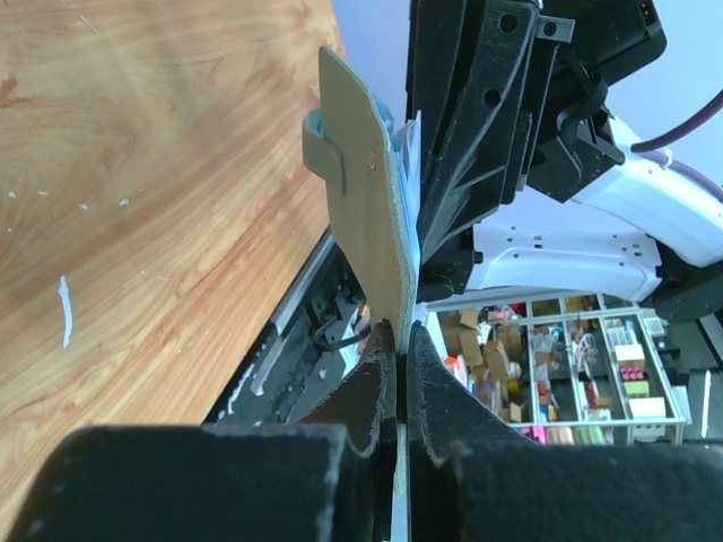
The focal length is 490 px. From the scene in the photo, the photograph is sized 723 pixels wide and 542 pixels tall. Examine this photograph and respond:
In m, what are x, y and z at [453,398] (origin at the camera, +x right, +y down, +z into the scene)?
(0.017, 0.023, 0.088)

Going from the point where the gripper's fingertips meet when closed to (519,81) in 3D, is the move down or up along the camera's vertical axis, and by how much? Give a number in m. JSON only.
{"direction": "up", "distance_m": 0.107}

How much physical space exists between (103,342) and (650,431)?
4.94 m

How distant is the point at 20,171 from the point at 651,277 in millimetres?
495

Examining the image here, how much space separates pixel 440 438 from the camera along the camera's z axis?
69 millimetres

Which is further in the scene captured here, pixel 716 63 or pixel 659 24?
pixel 716 63

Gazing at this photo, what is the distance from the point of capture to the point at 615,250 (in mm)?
470

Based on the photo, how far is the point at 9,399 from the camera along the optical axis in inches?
8.47

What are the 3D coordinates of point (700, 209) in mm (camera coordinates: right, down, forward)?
(285, -52, 382)

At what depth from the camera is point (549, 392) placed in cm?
457.0

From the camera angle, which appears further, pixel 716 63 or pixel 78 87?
pixel 716 63

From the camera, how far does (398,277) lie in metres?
0.14

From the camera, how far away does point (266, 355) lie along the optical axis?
0.40 metres

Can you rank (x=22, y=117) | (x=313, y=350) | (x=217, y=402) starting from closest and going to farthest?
1. (x=22, y=117)
2. (x=217, y=402)
3. (x=313, y=350)

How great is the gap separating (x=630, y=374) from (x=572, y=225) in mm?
4417

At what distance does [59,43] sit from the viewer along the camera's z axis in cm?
26.1

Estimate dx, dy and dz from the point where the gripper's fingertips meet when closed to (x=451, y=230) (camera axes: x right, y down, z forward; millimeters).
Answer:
(32, -39, 89)

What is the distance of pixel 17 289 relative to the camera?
0.738 feet

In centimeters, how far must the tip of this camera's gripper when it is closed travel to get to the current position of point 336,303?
35.7

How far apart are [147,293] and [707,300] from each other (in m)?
0.49

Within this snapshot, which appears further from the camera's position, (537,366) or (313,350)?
(537,366)

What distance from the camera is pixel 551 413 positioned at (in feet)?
14.54

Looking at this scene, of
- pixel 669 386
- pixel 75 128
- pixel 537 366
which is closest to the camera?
pixel 75 128

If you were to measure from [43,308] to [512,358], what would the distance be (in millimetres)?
5084

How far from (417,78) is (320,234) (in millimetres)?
306

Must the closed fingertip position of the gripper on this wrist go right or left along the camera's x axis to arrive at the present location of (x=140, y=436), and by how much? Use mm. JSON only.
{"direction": "left", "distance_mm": 28}

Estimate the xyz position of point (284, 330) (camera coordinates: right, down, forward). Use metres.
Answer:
(-0.065, 0.051, 0.427)
